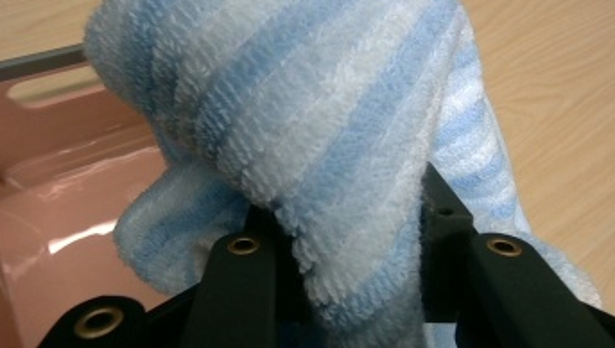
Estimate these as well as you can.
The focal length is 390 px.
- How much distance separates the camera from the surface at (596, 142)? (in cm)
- 38.9 centimetres
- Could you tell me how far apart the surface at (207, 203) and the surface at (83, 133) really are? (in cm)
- 22.4 centimetres
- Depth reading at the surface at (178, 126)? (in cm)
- 8.5 centimetres
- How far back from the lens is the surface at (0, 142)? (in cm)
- 24.3 centimetres
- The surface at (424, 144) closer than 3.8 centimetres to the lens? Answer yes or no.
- no
